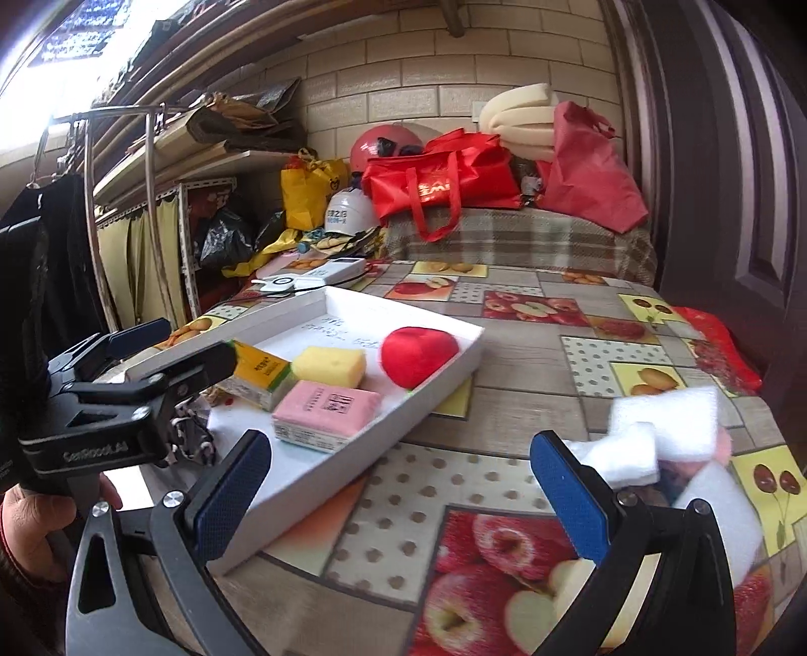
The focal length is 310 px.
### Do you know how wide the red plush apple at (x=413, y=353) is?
~58 mm

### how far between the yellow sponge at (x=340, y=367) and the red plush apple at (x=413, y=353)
~63 mm

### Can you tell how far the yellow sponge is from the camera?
~261 mm

